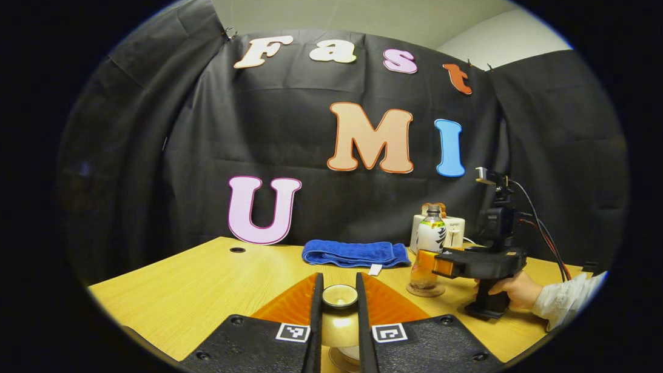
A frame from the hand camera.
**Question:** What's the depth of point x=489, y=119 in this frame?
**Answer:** 97.8 centimetres

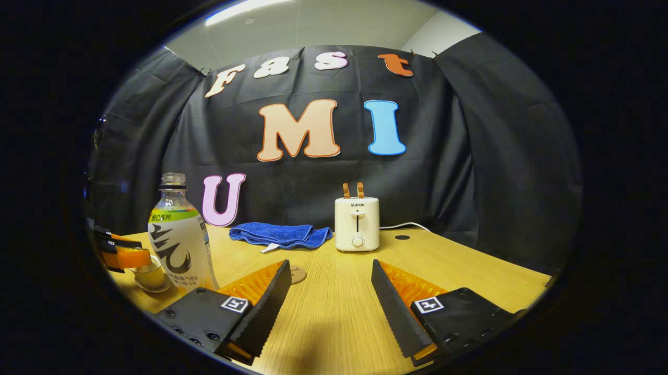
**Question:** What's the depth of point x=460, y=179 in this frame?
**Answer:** 79.9 centimetres

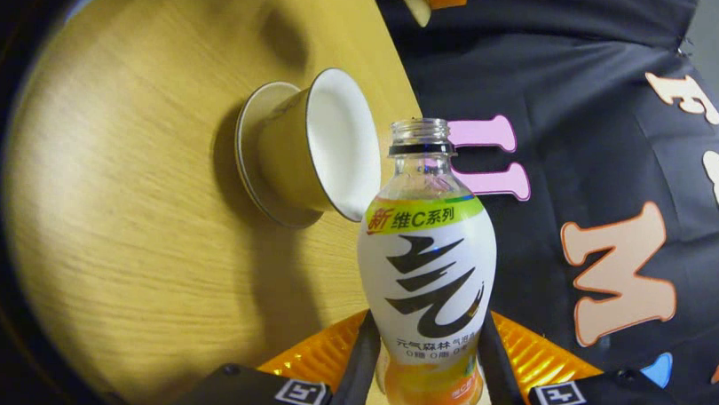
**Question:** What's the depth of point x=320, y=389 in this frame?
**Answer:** 7.2 centimetres

